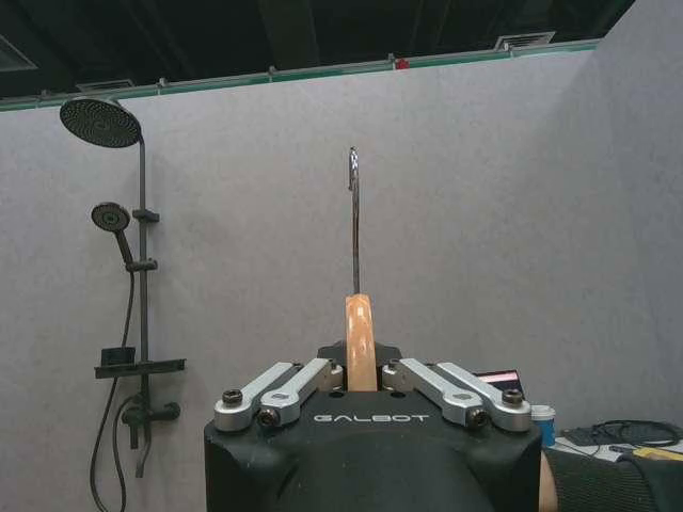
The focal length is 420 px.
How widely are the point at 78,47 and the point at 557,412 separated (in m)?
4.363

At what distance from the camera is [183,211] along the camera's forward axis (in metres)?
1.609

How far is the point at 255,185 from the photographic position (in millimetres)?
1617

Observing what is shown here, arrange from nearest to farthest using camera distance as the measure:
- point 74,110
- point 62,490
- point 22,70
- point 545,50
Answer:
point 74,110 → point 62,490 → point 545,50 → point 22,70

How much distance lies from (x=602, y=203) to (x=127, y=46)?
4.447 m

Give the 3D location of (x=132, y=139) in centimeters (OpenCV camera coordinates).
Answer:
(-66.6, -39.2, 135.9)

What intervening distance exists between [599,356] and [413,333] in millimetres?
662

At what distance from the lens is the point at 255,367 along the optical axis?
4.925ft

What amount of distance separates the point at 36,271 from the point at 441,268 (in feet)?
5.039

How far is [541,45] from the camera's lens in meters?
3.609

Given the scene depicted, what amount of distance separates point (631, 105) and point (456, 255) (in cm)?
82.7

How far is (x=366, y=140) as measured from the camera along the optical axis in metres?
1.633

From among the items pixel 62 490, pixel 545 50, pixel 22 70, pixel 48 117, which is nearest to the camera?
pixel 62 490

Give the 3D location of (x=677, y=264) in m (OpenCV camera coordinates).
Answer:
(1.122, 0.018, 1.360)

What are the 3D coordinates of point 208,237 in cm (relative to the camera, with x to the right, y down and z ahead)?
(-48.6, -8.2, 158.9)

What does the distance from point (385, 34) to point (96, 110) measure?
3883mm

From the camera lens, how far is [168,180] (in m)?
1.632

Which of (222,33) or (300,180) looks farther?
(222,33)

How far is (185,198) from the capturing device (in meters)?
1.618

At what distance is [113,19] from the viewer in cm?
381.1

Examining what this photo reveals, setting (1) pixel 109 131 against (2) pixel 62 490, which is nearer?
(1) pixel 109 131

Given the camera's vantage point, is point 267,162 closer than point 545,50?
Yes

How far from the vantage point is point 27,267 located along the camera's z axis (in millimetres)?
1591
